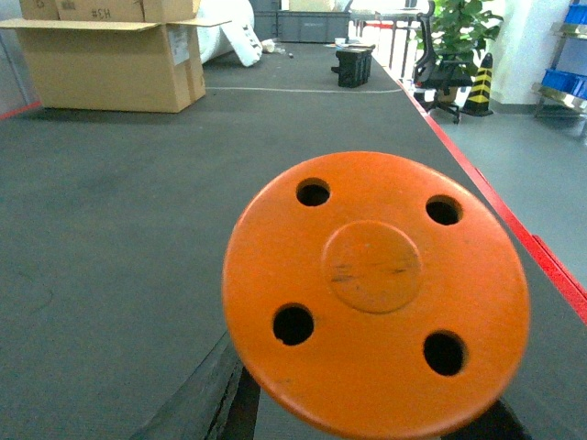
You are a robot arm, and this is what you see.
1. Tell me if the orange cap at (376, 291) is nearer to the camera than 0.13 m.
yes
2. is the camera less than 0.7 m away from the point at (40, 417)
yes
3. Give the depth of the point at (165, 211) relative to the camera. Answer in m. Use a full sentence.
From where the picture was taken, the point at (165, 211) is about 0.648 m away.
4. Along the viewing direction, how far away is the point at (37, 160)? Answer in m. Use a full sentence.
From where the picture was taken, the point at (37, 160) is about 0.838 m away.
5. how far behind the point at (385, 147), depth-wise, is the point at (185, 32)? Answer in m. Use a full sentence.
Along the optical axis, the point at (185, 32) is offset behind the point at (385, 147) by 0.218 m.
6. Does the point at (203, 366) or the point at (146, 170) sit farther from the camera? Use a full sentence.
Given the point at (203, 366) and the point at (146, 170), the farther one from the lens is the point at (146, 170).
